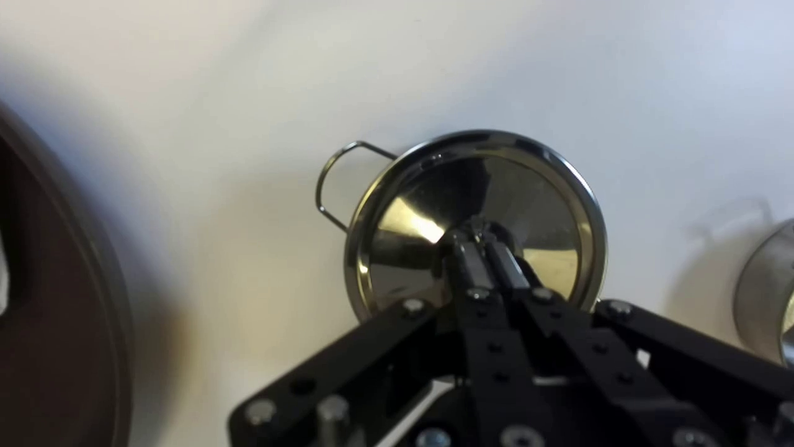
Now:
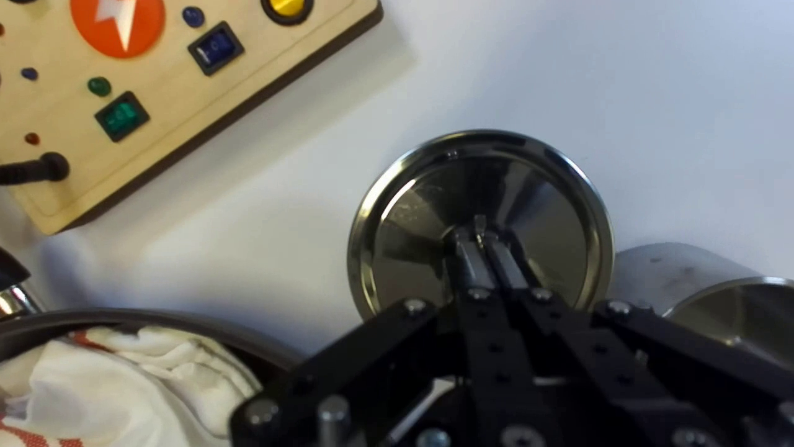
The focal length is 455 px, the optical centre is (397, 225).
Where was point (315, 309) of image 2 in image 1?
[80, 102]
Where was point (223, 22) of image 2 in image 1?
out of view
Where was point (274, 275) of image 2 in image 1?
[37, 44]
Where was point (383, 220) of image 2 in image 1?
moved
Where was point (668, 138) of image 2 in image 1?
[509, 25]
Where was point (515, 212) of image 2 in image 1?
moved
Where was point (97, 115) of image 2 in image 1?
out of view
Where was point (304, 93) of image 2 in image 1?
out of view
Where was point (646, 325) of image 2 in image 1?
on the gripper
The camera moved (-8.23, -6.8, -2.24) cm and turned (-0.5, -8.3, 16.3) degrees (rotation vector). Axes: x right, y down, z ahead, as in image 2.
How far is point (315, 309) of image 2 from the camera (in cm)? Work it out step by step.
Same point in image 1: (80, 102)
Lens distortion: small
Corrected for the turn = (80, 102) rotated by (0.5, 8.3, -16.3) degrees = (149, 186)
Parallax in x = 149 - 315 = -166 px
Pixels from centre = 149 - 397 = -248 px
Depth = (focal length * move right - pixels from centre * move ahead) / parallax = (455 * (-8.23) - (-248) * (-2.24)) / (-166) = (-3744.65 - 555.52) / (-166) = -4300.17 / (-166) = 25.9 cm
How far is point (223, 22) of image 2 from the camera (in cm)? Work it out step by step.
Same point in image 1: out of view, so can't triangulate
Estimated depth ~ 20.5 cm
